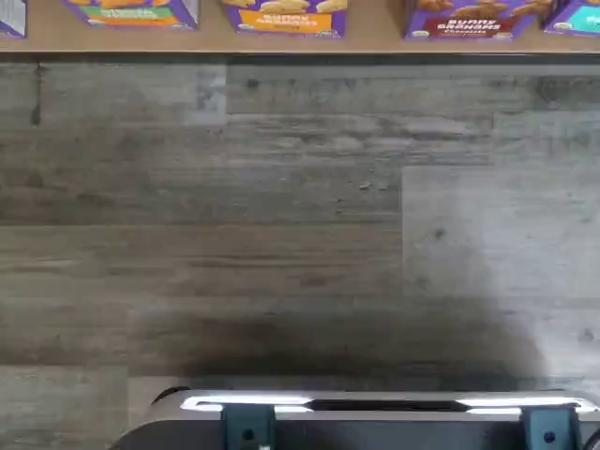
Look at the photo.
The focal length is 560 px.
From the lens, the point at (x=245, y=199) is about 79.4 cm away.
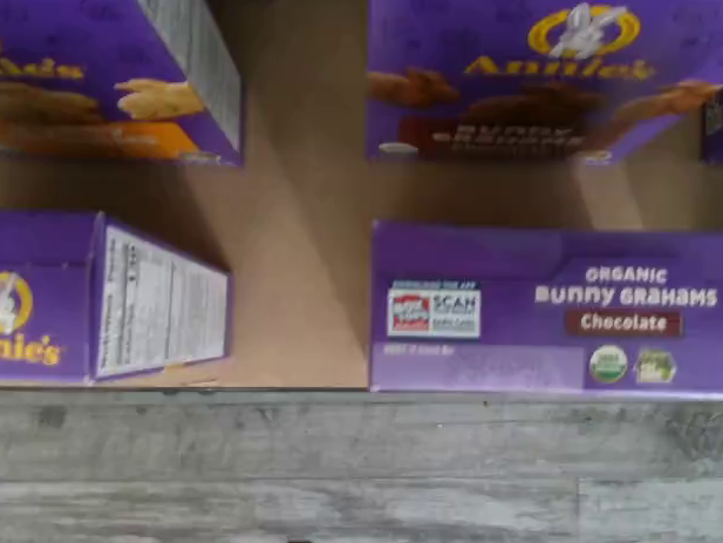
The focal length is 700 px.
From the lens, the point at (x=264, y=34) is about 40.3 cm away.
